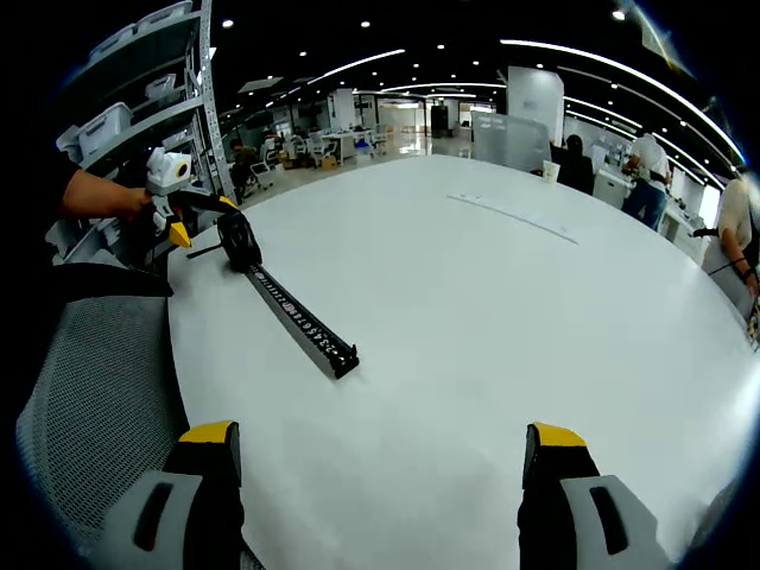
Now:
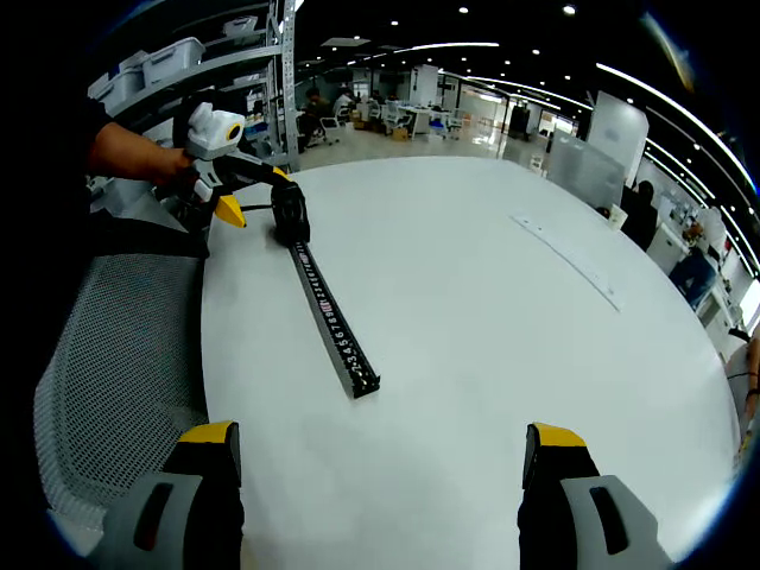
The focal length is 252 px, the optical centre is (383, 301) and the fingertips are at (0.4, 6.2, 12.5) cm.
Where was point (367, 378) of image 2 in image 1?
[343, 354]
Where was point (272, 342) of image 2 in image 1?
[244, 352]
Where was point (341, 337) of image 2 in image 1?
[309, 327]
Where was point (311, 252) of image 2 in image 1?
[265, 269]
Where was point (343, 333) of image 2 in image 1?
[311, 323]
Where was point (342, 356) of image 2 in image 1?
[315, 343]
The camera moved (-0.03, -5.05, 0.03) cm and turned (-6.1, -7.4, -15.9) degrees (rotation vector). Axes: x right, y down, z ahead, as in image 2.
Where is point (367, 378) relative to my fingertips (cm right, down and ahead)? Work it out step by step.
Match in image 1: (343, 354)
Lens distortion: small
Without the rotation = (343, 354) rotated by (6.1, 7.4, 15.9) degrees = (367, 318)
Parallax in y = 318 - 378 = -60 px
Pixels from centre = 318 - 301 = 17 px
Depth = (focal length × move down - pixels from centre × move ahead) / parallax = (252 × (-5.05) - 17 × 0.03) / (-60) = (-1272.6 - 0.51) / (-60) = -1273.11 / (-60) = 21.2 cm
Right of the camera ≈ -1.4 cm
Down from the camera ≈ 6.8 cm
From the fingertips = (right, down, depth) - fingertips = (-1.4, 6.8, 21.2) - (0.4, 6.2, 12.5) = (-1.8, 0.6, 8.7) cm
Between the fingers? no
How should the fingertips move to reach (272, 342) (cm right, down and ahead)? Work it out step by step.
Match in image 1: (244, 352)
Lens distortion: noticeable, but triangulation still works here
Without the rotation = (244, 352) rotated by (6.1, 7.4, 15.9) degrees = (280, 290)
Parallax in y = 290 - 342 = -52 px
Pixels from centre = 290 - 301 = -11 px
Depth = (focal length × move down - pixels from centre × move ahead) / parallax = (252 × (-5.05) - (-11) × 0.03) / (-52) = (-1272.6 - (-0.33)) / (-52) = -1272.27 / (-52) = 24.5 cm
Right of the camera ≈ -11.6 cm
Down from the camera ≈ 4.3 cm
From the fingertips = (right, down, depth) - fingertips = (-11.6, 4.3, 24.5) - (0.4, 6.2, 12.5) = (-12.0, -1.9, 12.0) cm
Between the fingers? no
